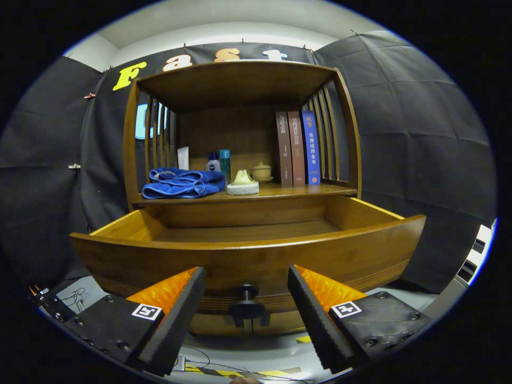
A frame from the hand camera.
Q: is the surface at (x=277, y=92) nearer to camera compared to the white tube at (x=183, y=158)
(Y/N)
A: Y
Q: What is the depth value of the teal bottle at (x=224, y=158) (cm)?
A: about 59.1 centimetres
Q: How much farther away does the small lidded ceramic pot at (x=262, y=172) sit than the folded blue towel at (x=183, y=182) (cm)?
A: about 20.1 centimetres
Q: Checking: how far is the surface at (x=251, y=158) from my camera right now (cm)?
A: about 67.8 centimetres
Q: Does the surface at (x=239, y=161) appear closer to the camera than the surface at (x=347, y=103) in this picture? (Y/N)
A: N
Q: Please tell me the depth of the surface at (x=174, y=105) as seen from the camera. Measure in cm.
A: about 52.2 centimetres
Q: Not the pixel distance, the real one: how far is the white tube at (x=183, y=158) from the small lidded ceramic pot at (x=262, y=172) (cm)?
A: about 29.3 centimetres
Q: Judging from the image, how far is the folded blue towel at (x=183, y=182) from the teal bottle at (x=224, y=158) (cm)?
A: about 23.9 centimetres
